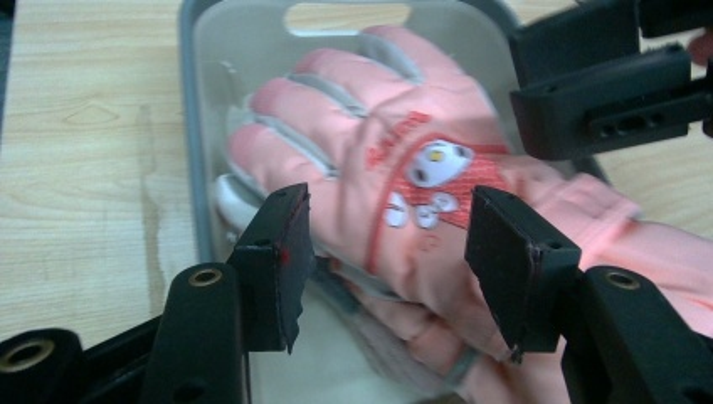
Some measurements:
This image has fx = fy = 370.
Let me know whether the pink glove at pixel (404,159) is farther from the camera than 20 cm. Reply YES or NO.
NO
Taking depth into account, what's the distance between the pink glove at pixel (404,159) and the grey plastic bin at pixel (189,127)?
roughly 9.0 cm
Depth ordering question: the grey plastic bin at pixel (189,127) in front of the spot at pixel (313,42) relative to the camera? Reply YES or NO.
YES
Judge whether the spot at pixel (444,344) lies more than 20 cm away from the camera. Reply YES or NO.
NO
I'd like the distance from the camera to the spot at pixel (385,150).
roughly 13.4 cm
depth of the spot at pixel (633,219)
roughly 12.3 cm
